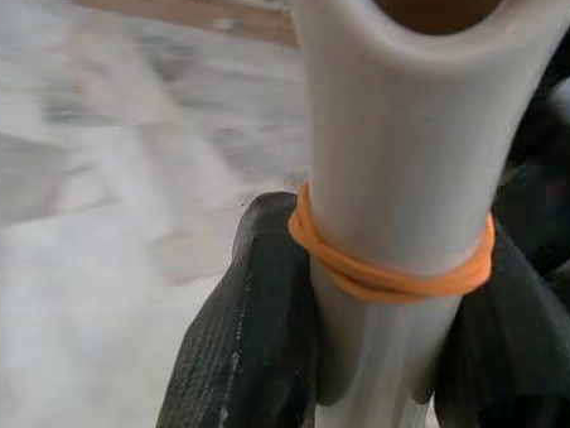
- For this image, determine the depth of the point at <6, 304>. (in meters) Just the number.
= 0.900
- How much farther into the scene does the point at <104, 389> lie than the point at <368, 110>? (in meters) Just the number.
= 0.801
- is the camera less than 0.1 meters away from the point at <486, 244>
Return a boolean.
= True
